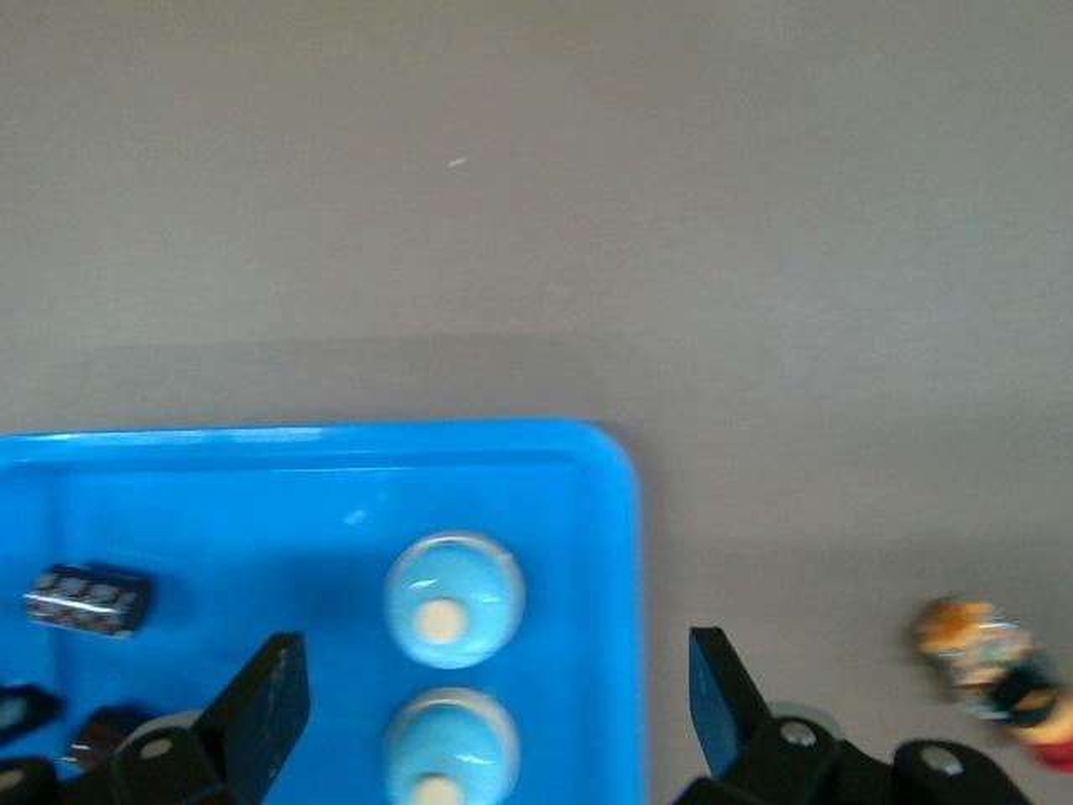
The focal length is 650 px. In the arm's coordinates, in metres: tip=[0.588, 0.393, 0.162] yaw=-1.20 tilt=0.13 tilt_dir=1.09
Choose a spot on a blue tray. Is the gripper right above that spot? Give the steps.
Blue tray: pixel (262, 532)
Where the gripper would land: (543, 518)
Gap right in the picture: about -0.144 m
Gap up in the picture: about -0.007 m
Picture right, in the arm's axes = (cos(yaw), sin(yaw)) = (cos(-1.20), sin(-1.20)) = (0.362, -0.932)
Picture up, in the arm's axes = (-sin(yaw), cos(yaw)) = (0.932, 0.362)
Move = gap right * picture right + gap up * picture up = -0.144 * (0.362, -0.932) + (-0.007) * (0.932, 0.362) = (-0.059, 0.132) m
New position = tip + move = (0.588, 0.393) + (-0.059, 0.132) = (0.529, 0.525) m
Length of the move = sqrt((-0.059)^2 + 0.132^2) = 0.145 m
Lined up (within 0.02 m)? 0.145 >= 0.02, so no
